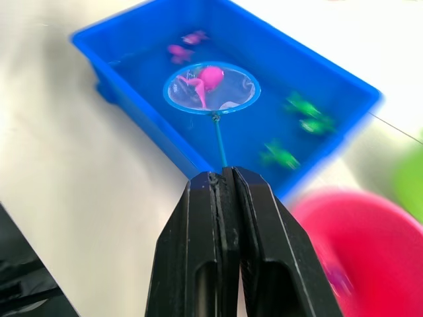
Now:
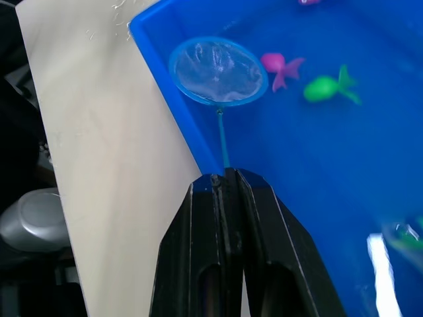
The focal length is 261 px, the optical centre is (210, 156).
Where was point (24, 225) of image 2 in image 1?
out of view
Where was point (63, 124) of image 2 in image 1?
out of view
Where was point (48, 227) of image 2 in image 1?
out of view
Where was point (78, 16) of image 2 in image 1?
out of view
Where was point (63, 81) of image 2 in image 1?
out of view
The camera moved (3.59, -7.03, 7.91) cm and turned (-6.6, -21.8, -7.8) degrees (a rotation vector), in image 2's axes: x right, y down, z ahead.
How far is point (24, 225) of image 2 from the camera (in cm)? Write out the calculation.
Same point in image 1: out of view, so can't triangulate
Estimated depth ≈ 34.5 cm
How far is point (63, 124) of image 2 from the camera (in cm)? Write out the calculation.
Same point in image 1: out of view, so can't triangulate
Estimated depth ≈ 29.8 cm
